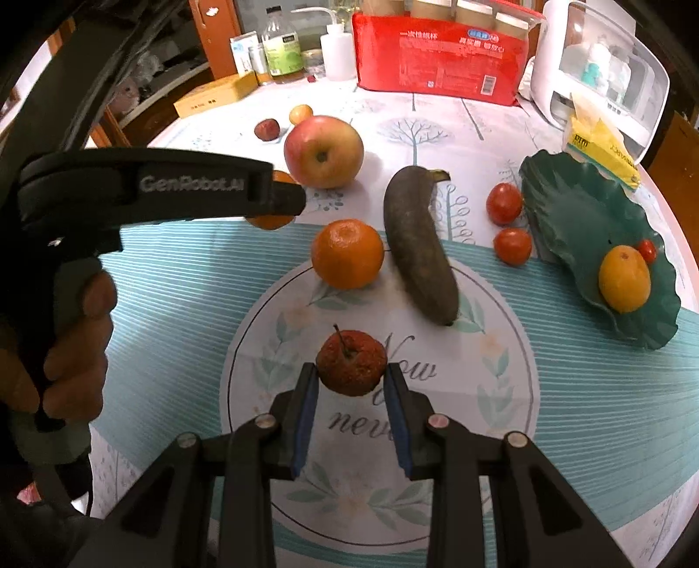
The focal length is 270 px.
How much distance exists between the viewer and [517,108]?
1.061 ft

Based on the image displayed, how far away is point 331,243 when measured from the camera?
5.97 inches

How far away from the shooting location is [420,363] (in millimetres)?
152

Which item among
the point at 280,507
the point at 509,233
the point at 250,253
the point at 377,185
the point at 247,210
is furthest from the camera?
the point at 377,185

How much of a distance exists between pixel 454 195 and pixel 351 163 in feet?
0.315

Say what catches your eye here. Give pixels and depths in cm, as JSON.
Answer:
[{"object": "wrinkled red fruit", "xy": [351, 367], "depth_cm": 10.7}]

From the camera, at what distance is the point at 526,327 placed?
15.5 centimetres

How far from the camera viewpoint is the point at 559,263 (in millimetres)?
174

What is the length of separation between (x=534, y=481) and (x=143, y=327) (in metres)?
0.267

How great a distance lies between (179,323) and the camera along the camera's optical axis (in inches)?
7.02

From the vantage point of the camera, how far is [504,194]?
0.175 metres

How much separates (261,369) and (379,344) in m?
0.082

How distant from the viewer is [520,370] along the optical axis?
0.143m

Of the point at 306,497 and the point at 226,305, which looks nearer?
the point at 306,497

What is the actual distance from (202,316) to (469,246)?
0.211m

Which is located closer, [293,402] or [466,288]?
[293,402]

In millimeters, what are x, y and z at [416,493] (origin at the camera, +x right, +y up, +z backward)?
(37, -108, -118)

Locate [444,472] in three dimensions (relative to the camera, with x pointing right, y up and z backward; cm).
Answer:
(2.3, -4.2, -5.3)
